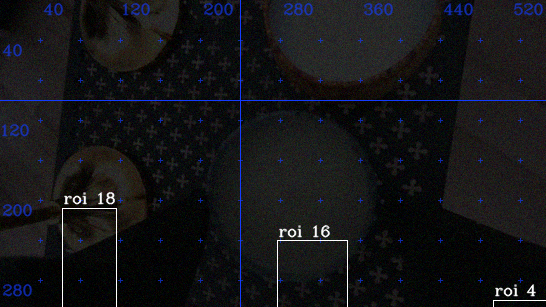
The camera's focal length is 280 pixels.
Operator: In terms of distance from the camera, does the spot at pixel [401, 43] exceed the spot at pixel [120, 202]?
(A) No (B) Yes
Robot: (A) No
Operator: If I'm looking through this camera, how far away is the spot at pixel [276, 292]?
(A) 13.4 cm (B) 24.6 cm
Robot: (A) 13.4 cm
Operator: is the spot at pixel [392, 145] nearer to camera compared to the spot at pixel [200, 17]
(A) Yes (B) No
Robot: (A) Yes
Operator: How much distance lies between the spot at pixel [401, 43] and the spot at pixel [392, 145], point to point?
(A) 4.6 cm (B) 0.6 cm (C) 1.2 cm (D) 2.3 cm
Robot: (A) 4.6 cm
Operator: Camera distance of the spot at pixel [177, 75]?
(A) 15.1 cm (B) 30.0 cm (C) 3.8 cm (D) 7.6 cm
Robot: (A) 15.1 cm
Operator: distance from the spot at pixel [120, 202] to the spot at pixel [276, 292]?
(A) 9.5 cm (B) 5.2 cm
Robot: (A) 9.5 cm
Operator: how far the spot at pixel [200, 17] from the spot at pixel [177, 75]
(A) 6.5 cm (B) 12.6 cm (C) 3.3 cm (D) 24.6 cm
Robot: (C) 3.3 cm
